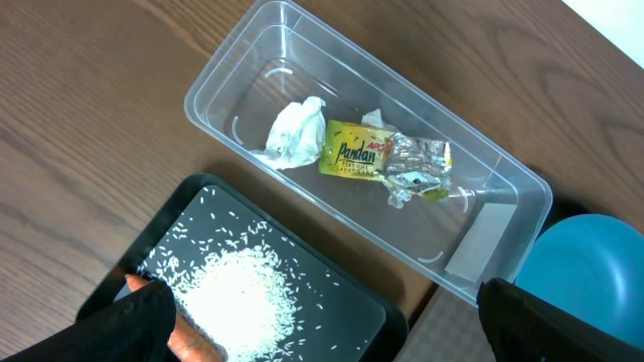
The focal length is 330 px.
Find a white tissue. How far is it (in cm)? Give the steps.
Pixel: (296, 135)
Edges: (276, 119), (320, 152)
Size in pixels = √((320 - 276)² + (152 - 119)²) = 55 px
Physical size ≈ 5.6 cm
Distance = focal length × physical size / size in pixels = 330 × 5.6 / 55 = 33.6 cm
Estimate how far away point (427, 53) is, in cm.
39.9
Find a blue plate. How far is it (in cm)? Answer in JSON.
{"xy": [582, 270], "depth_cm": 40.6}
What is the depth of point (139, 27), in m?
0.349
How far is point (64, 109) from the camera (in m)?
0.333
